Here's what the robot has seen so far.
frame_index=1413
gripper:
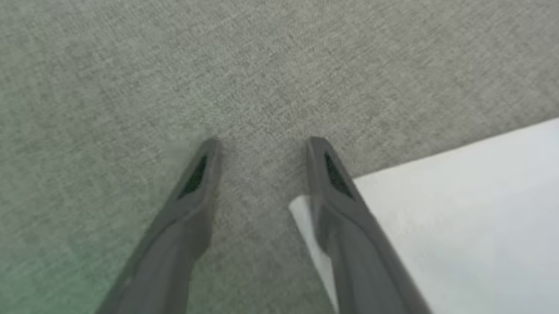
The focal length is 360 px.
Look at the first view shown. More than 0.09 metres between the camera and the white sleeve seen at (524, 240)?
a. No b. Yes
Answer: b.
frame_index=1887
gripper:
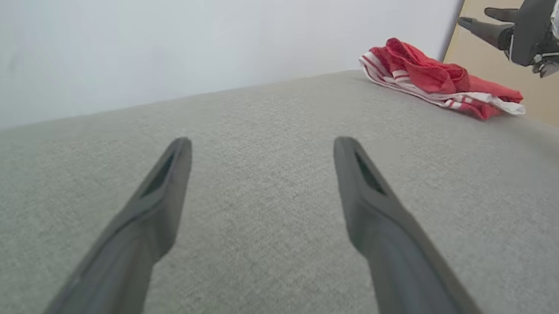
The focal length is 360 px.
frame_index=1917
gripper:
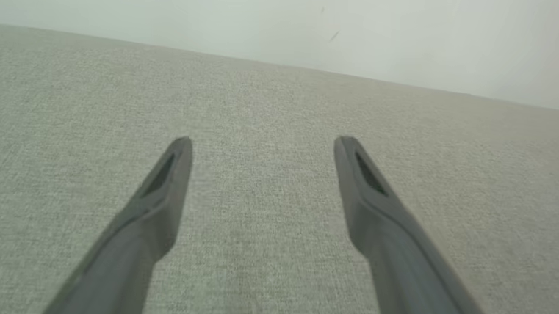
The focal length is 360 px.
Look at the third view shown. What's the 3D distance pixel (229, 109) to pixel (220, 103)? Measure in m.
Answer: 0.012 metres.
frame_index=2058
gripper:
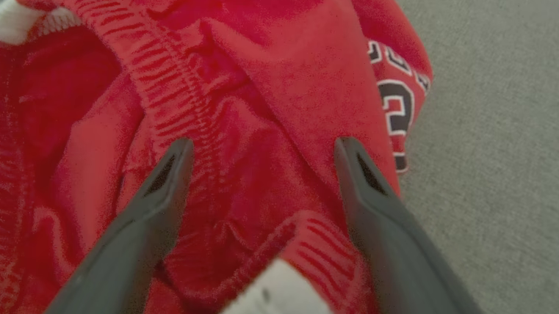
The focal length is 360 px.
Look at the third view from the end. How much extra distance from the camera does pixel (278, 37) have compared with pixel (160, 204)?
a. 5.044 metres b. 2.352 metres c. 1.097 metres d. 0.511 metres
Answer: d.
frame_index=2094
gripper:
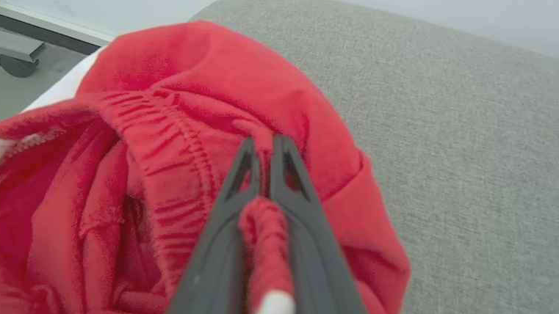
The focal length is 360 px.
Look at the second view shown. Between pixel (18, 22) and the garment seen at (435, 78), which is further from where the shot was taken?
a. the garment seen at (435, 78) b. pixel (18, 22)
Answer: a.
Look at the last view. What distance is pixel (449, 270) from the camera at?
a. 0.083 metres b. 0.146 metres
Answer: b.
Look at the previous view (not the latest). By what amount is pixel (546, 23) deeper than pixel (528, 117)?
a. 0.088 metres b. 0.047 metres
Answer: b.
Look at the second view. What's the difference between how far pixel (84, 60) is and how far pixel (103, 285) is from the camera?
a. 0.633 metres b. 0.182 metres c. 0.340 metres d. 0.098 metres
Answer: c.
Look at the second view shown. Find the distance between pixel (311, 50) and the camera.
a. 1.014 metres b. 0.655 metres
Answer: b.
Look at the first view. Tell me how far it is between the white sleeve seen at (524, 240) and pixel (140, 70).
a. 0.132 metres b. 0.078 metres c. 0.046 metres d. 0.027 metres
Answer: a.
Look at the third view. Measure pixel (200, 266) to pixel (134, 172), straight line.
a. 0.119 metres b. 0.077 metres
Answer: b.
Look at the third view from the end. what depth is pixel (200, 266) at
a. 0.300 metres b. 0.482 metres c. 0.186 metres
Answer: c.
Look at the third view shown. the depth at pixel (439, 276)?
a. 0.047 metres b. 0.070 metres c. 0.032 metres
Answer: b.
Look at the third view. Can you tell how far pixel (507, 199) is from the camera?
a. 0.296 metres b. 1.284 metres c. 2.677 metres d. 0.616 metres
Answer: a.
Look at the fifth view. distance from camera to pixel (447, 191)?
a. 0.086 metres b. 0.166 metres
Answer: b.
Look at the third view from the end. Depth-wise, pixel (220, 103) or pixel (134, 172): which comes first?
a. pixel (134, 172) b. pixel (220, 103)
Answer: a.
